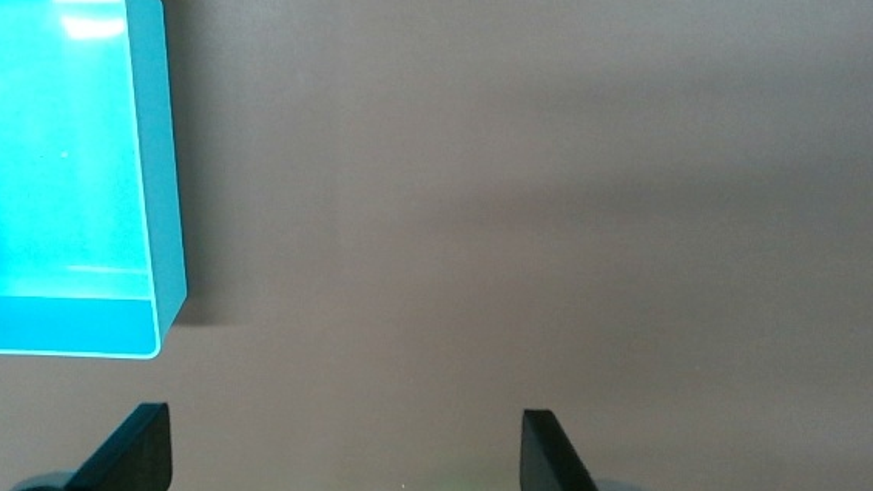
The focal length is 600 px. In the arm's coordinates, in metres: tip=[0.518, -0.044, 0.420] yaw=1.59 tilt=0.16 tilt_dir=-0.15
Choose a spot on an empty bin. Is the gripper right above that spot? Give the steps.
Empty bin: at (155, 148)
Going straight down, the gripper lands at: (385, 171)
Gap right in the picture ≈ -0.201 m
Gap up in the picture ≈ 0.032 m
Picture right, in the arm's axes = (cos(yaw), sin(yaw)) = (cos(1.59), sin(1.59)) = (-0.019, 1.000)
Picture up, in the arm's axes = (-sin(yaw), cos(yaw)) = (-1.000, -0.019)
Move = gap right × picture right + gap up × picture up = -0.201 × (-0.019, 1.000) + 0.032 × (-1.000, -0.019) = (-0.028, -0.202) m
New position = tip + move = (0.518, -0.044) + (-0.028, -0.202) = (0.490, -0.246) m
Distance to move = √((-0.028)² + (-0.202)²) = 0.204 m
Lined up (within 0.02 m)? 0.204 ≥ 0.02, so no
